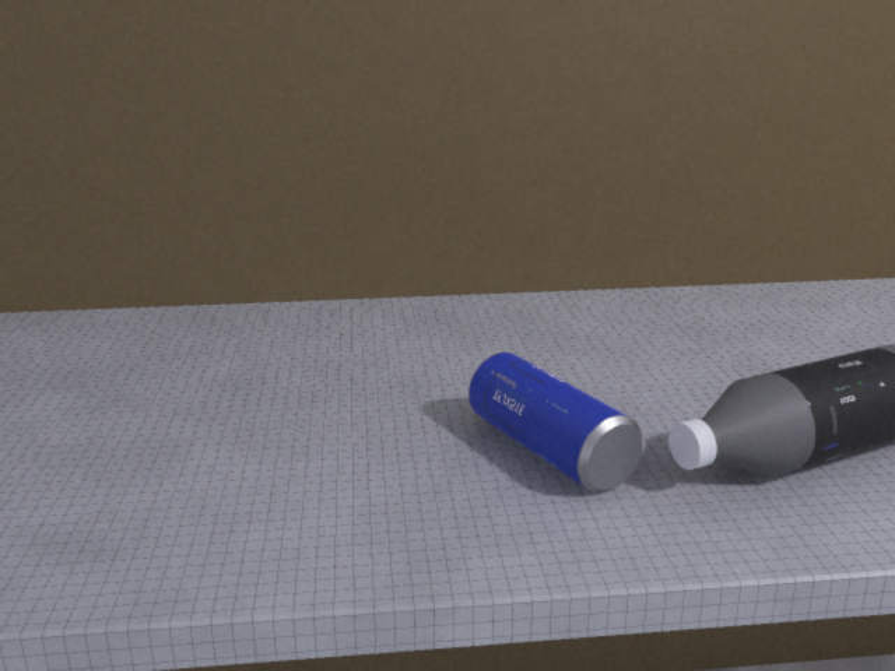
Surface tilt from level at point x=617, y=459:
90°
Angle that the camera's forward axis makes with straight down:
69°
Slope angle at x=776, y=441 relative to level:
81°
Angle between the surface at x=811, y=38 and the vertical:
0°
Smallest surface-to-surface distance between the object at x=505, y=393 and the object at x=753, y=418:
17 mm
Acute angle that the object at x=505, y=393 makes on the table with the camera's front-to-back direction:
31°
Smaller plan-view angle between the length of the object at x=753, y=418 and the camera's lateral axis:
26°
